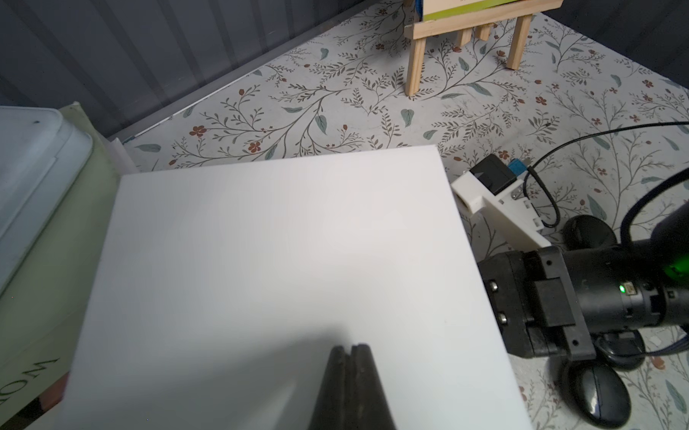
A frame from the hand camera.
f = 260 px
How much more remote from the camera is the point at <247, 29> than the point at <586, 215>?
approximately 100 mm
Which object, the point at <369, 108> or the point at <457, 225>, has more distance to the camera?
the point at <369, 108>
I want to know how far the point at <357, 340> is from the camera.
approximately 101 mm
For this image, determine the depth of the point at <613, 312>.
approximately 162 mm
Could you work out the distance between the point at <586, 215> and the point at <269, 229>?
approximately 336 mm
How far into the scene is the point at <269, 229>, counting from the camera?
approximately 118 mm
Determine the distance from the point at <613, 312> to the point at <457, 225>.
approximately 135 mm
